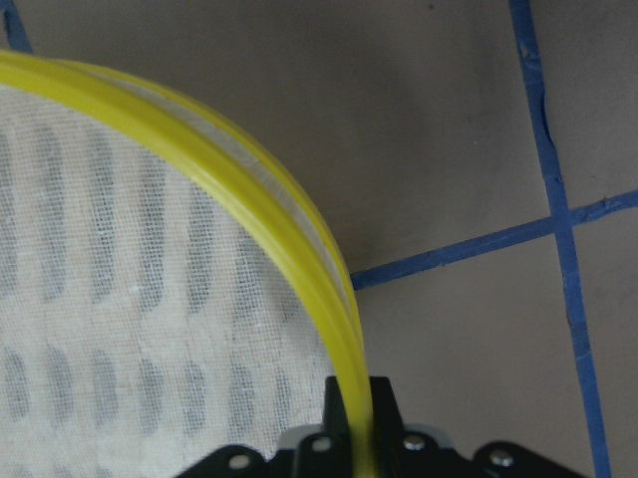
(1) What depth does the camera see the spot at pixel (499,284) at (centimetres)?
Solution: About 25.9 centimetres.
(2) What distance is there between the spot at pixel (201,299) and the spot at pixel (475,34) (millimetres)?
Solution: approx 183 millimetres
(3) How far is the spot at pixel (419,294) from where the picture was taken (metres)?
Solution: Looks like 0.258 metres.
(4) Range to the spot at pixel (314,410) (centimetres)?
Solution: Close to 17.7 centimetres.
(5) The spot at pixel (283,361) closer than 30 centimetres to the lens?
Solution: Yes
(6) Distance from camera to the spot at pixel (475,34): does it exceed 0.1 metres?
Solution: Yes
